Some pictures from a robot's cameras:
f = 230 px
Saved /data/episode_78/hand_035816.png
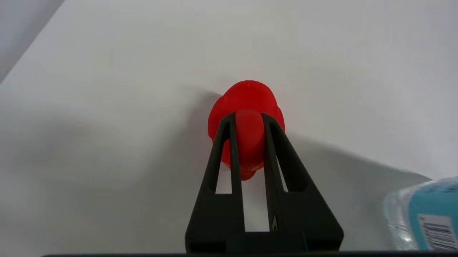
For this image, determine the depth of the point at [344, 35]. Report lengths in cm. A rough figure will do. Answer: Around 19 centimeters
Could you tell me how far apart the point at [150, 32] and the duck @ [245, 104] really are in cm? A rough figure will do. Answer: Around 11 centimeters
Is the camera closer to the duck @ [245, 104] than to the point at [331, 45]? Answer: Yes
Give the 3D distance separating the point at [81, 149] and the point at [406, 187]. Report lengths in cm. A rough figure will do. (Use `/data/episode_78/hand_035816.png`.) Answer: Around 22 centimeters
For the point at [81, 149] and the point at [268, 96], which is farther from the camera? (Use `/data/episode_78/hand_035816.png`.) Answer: The point at [81, 149]
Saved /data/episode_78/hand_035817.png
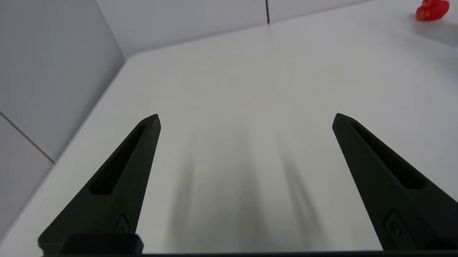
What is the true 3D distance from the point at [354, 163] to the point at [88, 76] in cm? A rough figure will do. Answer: Around 49 centimeters
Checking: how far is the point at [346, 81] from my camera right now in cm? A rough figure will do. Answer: Around 33 centimeters
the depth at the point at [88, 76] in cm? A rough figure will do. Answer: Around 44 centimeters
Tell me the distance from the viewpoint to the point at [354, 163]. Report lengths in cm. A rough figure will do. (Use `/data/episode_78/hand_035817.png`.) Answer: Around 10 centimeters
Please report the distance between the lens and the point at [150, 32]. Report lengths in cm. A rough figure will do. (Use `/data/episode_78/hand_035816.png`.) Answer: Around 18 centimeters
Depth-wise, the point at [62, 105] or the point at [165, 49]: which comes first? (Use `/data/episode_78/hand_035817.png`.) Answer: The point at [62, 105]
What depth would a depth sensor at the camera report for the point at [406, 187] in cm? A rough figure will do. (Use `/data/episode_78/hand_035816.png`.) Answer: Around 16 centimeters
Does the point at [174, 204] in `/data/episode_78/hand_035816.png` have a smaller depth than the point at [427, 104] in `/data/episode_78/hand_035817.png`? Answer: Yes
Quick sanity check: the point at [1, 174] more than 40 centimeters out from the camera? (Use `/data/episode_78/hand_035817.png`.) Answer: No
